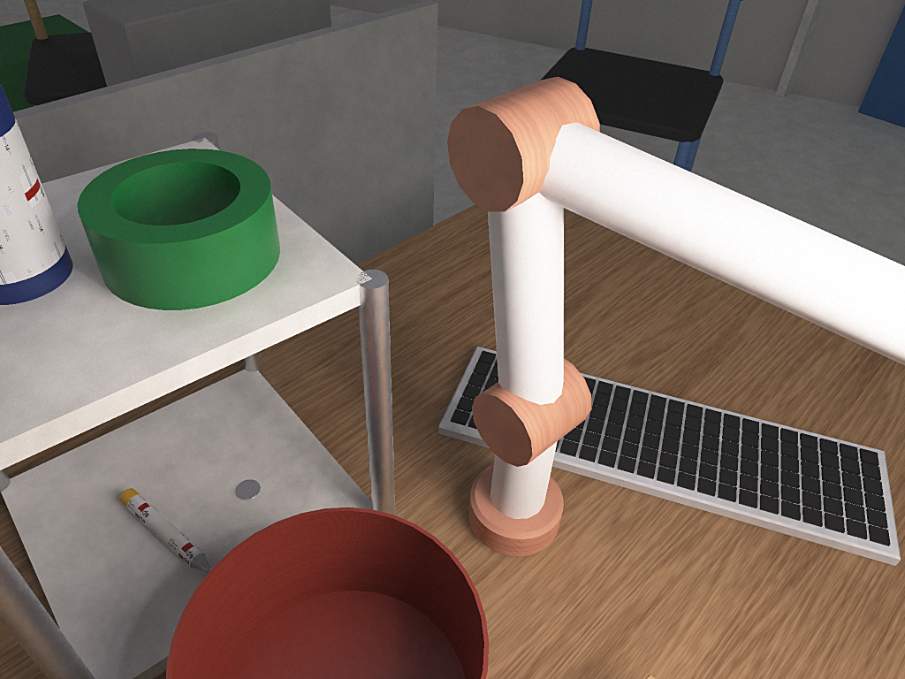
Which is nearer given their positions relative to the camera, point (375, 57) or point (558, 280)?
point (558, 280)

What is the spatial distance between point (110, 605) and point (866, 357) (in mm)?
834

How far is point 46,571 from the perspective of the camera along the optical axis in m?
0.580

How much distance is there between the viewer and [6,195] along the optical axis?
387 millimetres

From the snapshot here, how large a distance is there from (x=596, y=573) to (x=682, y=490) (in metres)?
0.123

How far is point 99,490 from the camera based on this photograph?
0.640 m

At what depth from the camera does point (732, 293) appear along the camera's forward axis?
3.020ft

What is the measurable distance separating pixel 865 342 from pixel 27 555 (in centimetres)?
66.0

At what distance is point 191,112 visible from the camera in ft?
2.944

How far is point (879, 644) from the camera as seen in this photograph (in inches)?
22.72

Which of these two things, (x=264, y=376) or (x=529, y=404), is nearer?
(x=529, y=404)

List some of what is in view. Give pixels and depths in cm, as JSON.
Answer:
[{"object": "marker", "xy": [164, 530], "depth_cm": 59.6}]

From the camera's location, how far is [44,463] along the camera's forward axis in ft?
2.165

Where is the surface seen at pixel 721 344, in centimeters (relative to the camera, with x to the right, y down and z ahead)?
(32.3, 0.6, 84.6)

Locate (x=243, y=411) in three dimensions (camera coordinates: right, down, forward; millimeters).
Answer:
(-213, 73, 717)

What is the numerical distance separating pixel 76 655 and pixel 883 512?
67.8cm

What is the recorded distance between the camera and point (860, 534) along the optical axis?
2.082ft

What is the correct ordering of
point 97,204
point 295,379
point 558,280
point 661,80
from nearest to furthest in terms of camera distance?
point 97,204 < point 558,280 < point 295,379 < point 661,80
